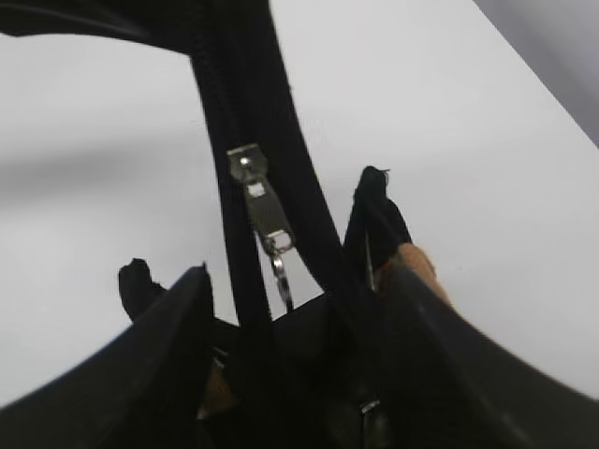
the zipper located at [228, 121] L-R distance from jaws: 1.8 centimetres left
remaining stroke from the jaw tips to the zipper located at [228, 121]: 2.2 centimetres
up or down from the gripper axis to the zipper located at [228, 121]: up
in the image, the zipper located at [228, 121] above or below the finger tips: above
